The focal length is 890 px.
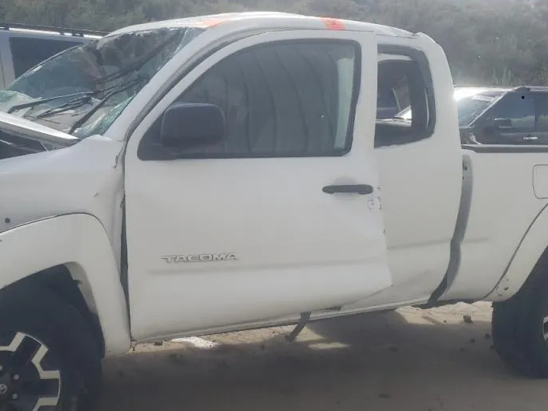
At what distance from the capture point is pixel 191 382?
5.42m

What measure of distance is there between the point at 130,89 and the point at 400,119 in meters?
2.10

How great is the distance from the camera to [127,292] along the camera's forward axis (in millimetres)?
3987

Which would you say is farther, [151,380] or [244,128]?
[151,380]

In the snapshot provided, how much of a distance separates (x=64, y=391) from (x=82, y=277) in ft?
1.67

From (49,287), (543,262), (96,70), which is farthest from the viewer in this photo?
(543,262)

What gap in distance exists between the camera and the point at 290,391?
17.8 ft

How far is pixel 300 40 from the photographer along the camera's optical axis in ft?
15.2

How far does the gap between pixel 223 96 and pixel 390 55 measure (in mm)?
1289

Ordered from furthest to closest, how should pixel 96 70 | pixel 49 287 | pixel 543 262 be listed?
pixel 543 262
pixel 96 70
pixel 49 287

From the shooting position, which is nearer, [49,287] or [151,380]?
[49,287]

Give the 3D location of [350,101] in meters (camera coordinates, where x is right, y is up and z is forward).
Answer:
(0.39, 0.53, 4.69)

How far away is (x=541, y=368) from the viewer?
5917 mm

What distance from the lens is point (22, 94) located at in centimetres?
504

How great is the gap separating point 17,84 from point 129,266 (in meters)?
1.86

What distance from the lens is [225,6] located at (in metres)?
29.7

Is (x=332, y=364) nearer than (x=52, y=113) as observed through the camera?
No

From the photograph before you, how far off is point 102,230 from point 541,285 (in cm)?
313

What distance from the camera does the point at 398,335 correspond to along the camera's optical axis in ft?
22.6

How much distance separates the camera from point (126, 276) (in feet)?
13.0

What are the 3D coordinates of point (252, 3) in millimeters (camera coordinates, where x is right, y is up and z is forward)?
(-782, 7040, 31727)

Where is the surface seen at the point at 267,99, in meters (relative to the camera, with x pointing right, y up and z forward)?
(-0.03, 0.52, 4.47)

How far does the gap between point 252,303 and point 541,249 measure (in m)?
2.27
